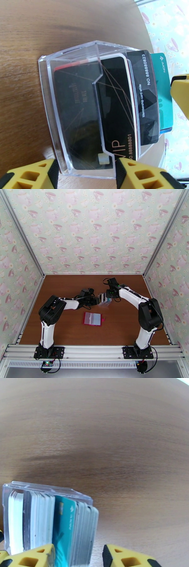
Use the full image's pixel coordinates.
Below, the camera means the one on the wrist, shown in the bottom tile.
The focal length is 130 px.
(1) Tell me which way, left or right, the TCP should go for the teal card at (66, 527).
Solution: left
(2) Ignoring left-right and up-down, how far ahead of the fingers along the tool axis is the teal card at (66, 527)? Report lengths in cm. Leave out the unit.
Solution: 1.2
